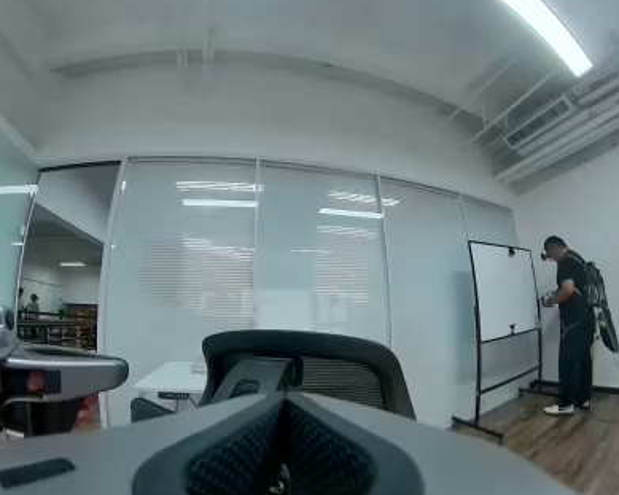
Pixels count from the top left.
the spot at 284,180 observed depth ... 1.93 metres
the spot at 255,167 observed depth ... 1.88 metres
the spot at 371,265 observed depth ... 1.92 metres
the spot at 424,322 observed depth ... 1.91 metres
the spot at 72,312 observed depth ... 1.97 metres
the spot at 296,268 observed depth ... 1.75 metres
